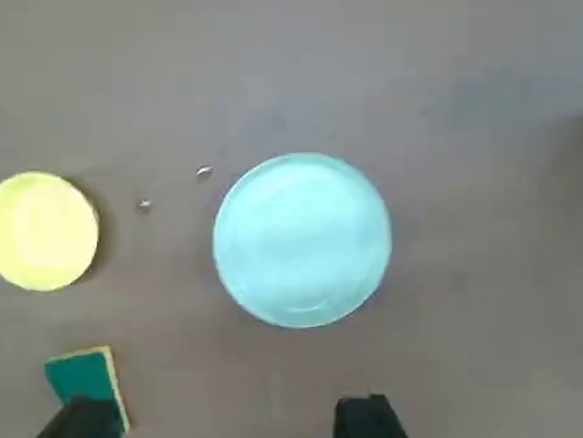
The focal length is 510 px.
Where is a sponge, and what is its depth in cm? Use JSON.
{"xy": [80, 373], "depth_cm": 55.8}
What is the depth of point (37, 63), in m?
0.519
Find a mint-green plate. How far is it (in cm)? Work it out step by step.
Position in the image: (301, 234)
Edge pixels: (213, 240), (390, 240)
Apparent size = 390 - 213 = 177 px
Physical size ≈ 18.5 cm
Distance = focal length × physical size / apparent size = 510 × 18.5 / 177 = 53.3 cm
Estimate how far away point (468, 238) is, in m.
0.545
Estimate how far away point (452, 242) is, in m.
0.546
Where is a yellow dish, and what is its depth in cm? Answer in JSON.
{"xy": [39, 222], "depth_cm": 53.7}
